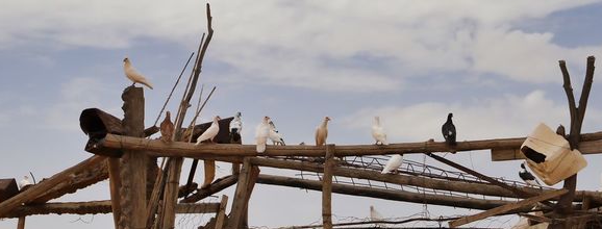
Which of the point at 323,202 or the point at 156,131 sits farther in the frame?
the point at 156,131

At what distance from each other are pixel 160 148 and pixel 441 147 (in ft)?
11.9

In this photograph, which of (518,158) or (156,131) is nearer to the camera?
(518,158)

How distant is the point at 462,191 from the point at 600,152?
2.70 metres

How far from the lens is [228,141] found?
15.2 m

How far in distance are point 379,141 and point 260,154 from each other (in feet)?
4.69

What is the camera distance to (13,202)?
15847 millimetres

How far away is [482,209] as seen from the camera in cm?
1520

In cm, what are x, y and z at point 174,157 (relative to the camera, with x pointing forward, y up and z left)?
(1405, -55, 160)

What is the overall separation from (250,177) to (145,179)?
1.34 m

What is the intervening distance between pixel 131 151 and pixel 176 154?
63 centimetres

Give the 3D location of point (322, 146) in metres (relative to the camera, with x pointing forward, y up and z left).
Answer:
(12.34, -0.35, -0.24)

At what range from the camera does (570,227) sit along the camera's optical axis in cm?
1158

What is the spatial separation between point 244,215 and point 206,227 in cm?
54

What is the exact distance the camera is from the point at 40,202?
17.8 metres

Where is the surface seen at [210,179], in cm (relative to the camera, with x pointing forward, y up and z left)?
(1622, -95, 132)

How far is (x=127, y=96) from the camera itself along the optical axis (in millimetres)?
14330

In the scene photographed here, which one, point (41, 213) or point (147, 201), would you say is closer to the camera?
point (147, 201)

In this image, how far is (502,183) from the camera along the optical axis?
1194cm

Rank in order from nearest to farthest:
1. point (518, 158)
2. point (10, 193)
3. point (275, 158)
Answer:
point (518, 158) → point (275, 158) → point (10, 193)

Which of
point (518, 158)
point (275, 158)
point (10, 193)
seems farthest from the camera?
point (10, 193)

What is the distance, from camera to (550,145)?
37.0ft

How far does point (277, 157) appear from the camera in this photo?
45.7 feet
